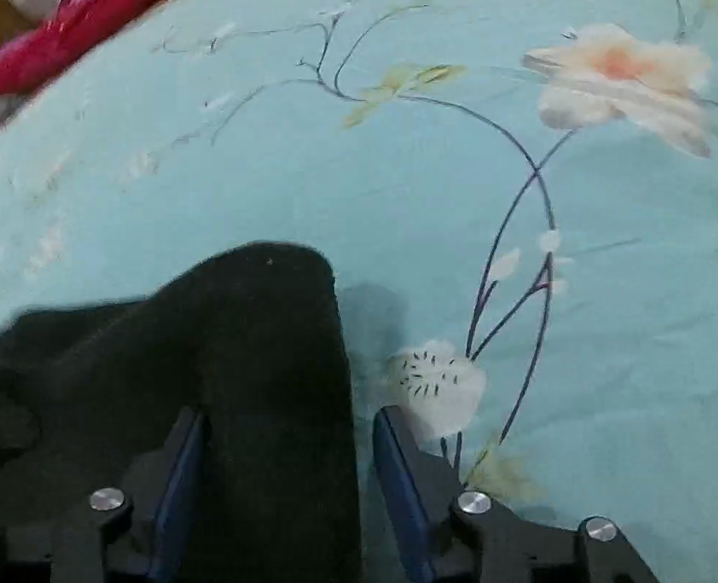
By my estimate, the surface at column 40, row 10 is 127 centimeters from the camera.
Between the surface at column 506, row 549 and the surface at column 551, row 282, the distance is 9 centimeters.
Seen from the camera, the surface at column 499, row 532 lies at a depth of 7 centimeters.
The scene depth at the surface at column 506, row 549 is 7 centimeters.
The range from the camera to the surface at column 551, row 282 is 13 centimeters.
